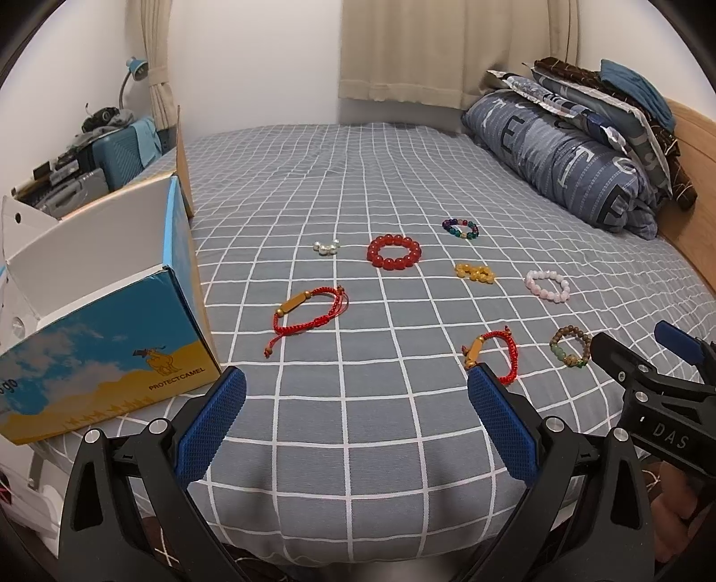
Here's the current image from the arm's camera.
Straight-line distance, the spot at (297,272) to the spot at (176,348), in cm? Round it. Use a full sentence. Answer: The estimated distance from the spot at (176,348) to the spot at (297,272) is 17 centimetres.
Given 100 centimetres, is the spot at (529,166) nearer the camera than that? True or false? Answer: True.
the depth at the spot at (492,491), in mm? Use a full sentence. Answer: In camera coordinates, the spot at (492,491) has a depth of 131 millimetres.
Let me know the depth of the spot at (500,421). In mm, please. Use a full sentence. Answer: The distance from the camera to the spot at (500,421) is 77 millimetres.
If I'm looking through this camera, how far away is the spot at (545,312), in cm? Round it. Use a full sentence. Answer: The spot at (545,312) lies at roughly 27 centimetres from the camera.
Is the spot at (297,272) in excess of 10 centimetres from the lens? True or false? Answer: True.
